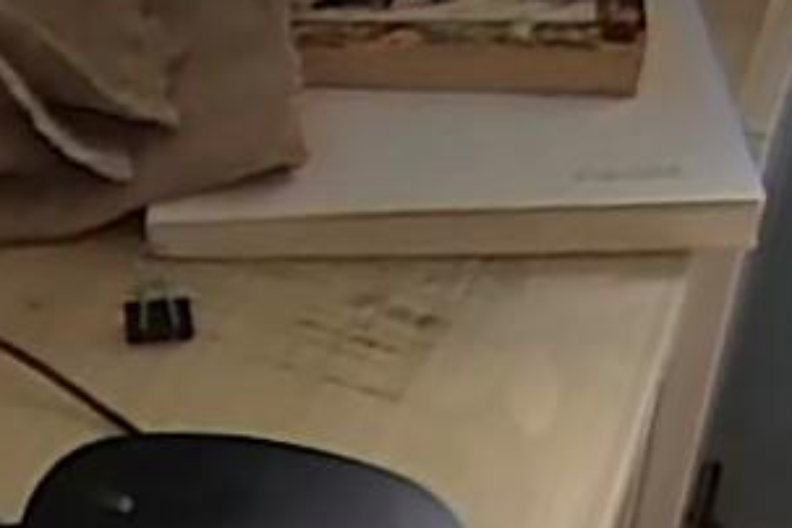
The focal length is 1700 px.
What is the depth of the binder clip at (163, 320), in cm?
49.4
